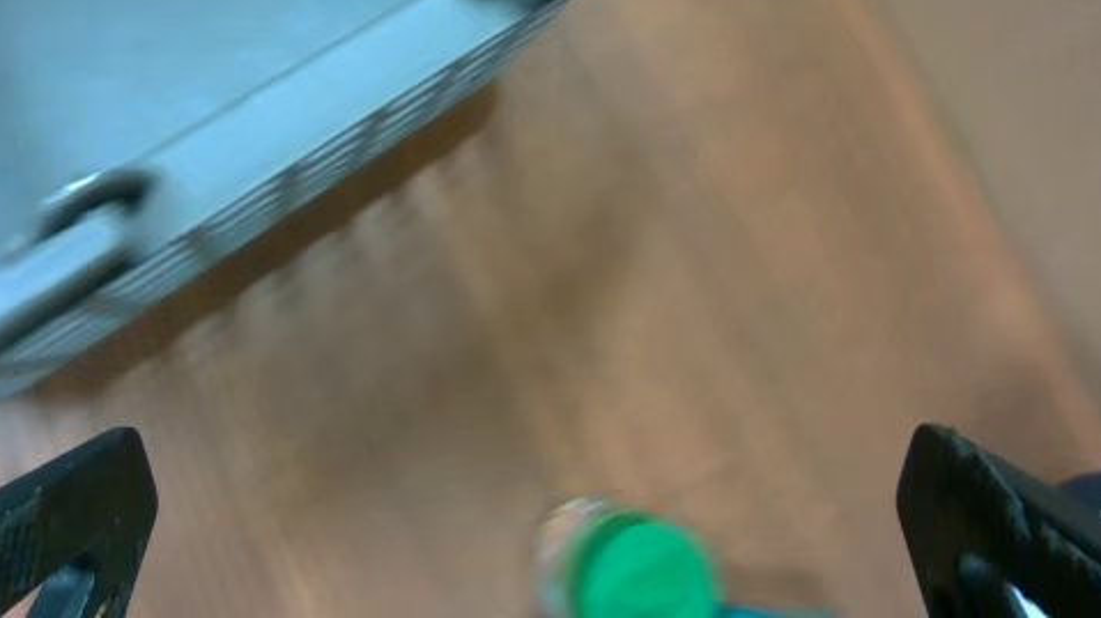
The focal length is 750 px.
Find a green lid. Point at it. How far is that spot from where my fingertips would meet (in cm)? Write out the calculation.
Where the fingertips would meet: pixel (523, 469), depth ~ 9.5 cm
Green lid: pixel (649, 573), depth ~ 33.5 cm
Forward = object depth - fingertip depth = 33.5 - 9.5 = 24.0 cm
Right of the fingertips ~ 5.5 cm
Down from the fingertips ~ 13.2 cm
Total distance = sqrt(forward**2 + right**2 + down**2) = sqrt(24.0**2 + 5.5**2 + 13.2**2) = 27.9 cm
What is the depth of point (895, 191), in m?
0.54
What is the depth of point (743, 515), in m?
0.44
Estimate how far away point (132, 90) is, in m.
0.37
